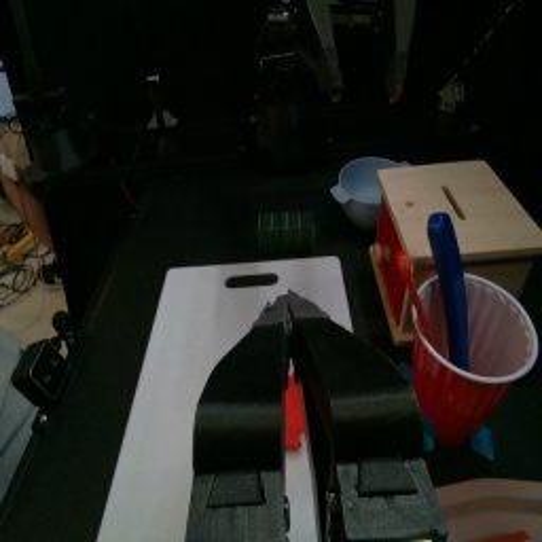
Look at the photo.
Give me the range from the camera to the grey bowl near 371,187. Roughly is fine.
The depth is 64 centimeters.
Who is nearer to the camera, the surface at 164,490 or the surface at 176,257?
The surface at 164,490, I think.
Looking at this photo, what's the depth of the surface at 47,462? Roughly is fine.
About 36 centimeters.
The surface at 121,333 or the surface at 380,153: which one is nearer the camera?
Should be the surface at 121,333.
I'd like to know which is nearer the camera: the surface at 452,511 or the surface at 380,324.
Closer: the surface at 452,511
